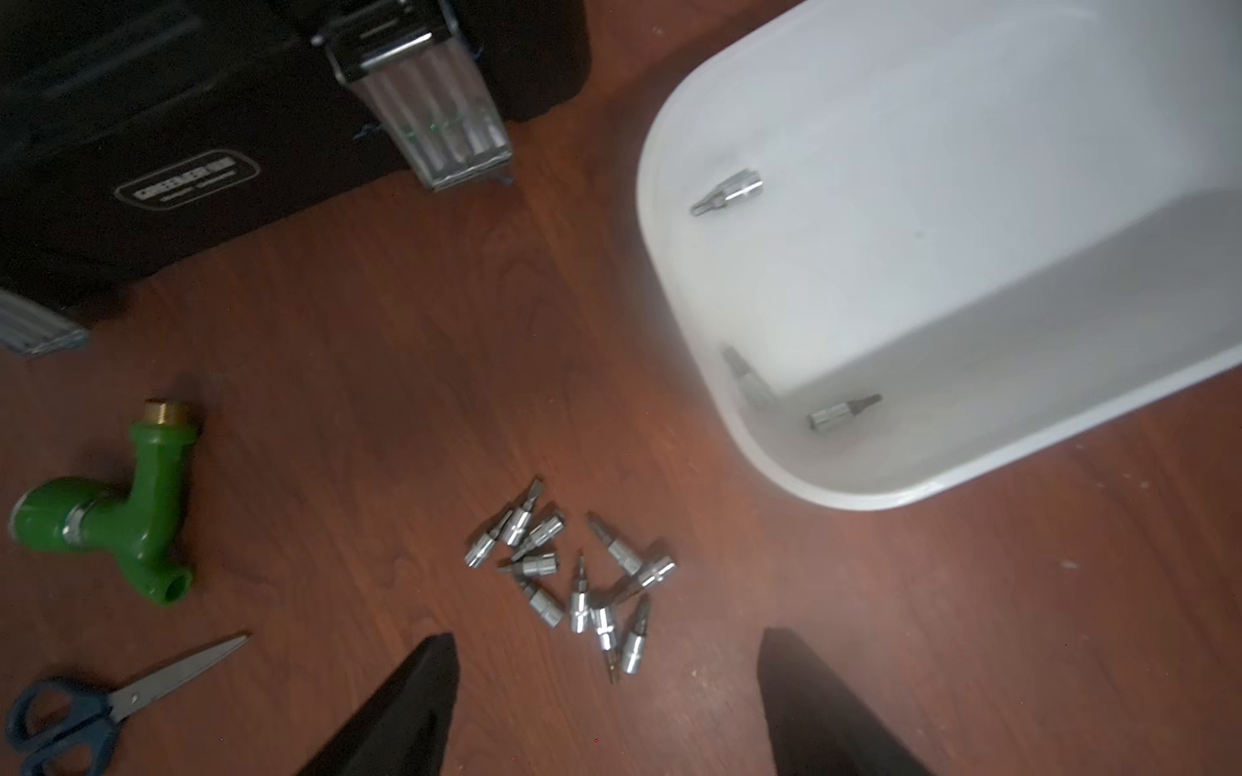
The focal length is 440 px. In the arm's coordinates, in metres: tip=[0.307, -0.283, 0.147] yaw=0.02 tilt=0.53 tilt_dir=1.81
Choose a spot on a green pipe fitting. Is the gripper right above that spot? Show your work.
Green pipe fitting: at (134, 511)
Going straight down, the gripper lands at: (645, 515)
Error right in the image ≈ -0.283 m
Error up in the image ≈ 0.003 m
Image right, in the arm's axes = (cos(yaw), sin(yaw)) = (cos(0.02), sin(0.02)) = (1.000, 0.020)
Image up, in the arm's axes = (-sin(yaw), cos(yaw)) = (-0.020, 1.000)
Move = error right · image right + error up · image up = -0.283 · (1.000, 0.020) + 0.003 · (-0.020, 1.000) = (-0.283, -0.003) m
Target = tip + move = (0.307, -0.283) + (-0.283, -0.003) = (0.024, -0.286) m
Length of the move = √((-0.283)² + (-0.003)²) = 0.283 m
Lined up (within 0.02 m)? 0.283 ≥ 0.02, so no
